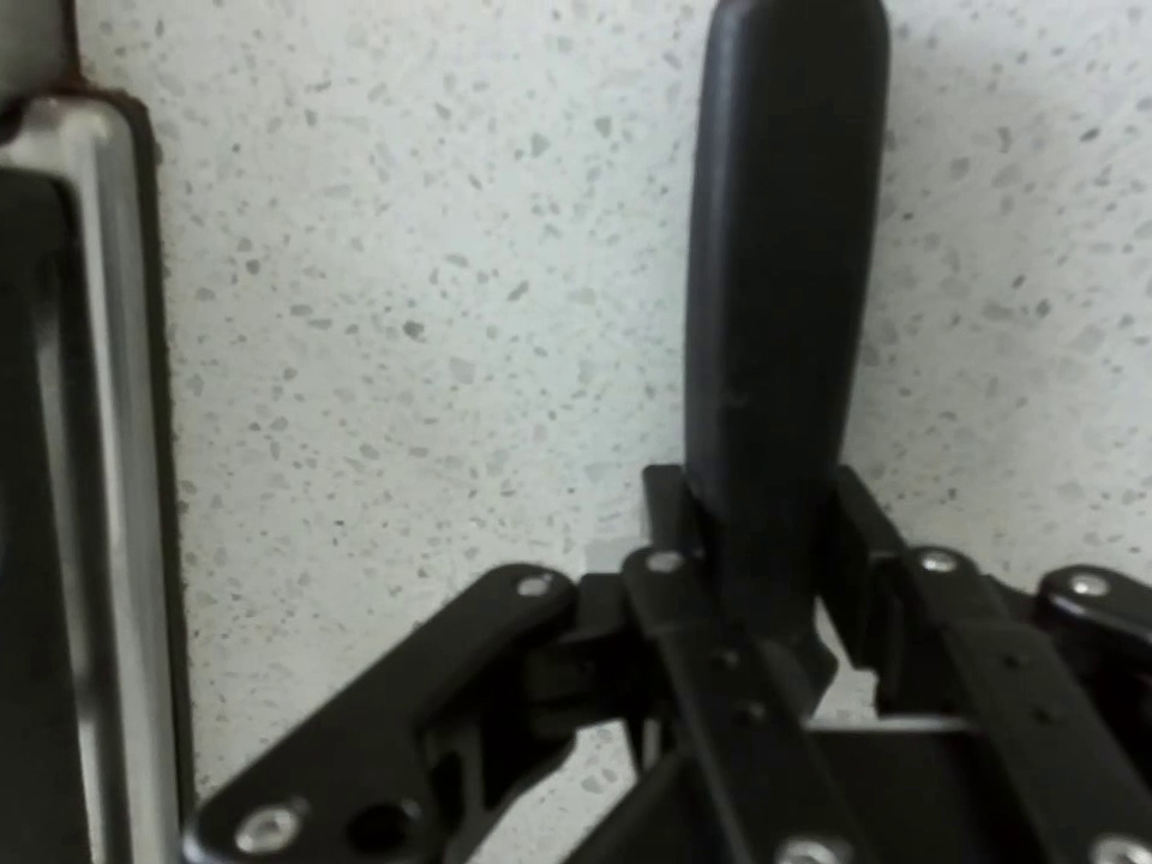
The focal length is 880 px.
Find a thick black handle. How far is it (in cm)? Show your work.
Pixel: (793, 103)
Opposite edges: (687, 301), (859, 318)
Size in pixels = sqrt((859 - 687)^2 + (318 - 301)^2) = 173 px
Actual size ≈ 2.7 cm
Depth = focal length * actual size / size in pixels = 880 * 2.7 / 173 = 13.7 cm
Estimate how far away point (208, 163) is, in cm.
16.7
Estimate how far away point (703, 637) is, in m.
0.102
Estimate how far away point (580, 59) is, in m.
0.153
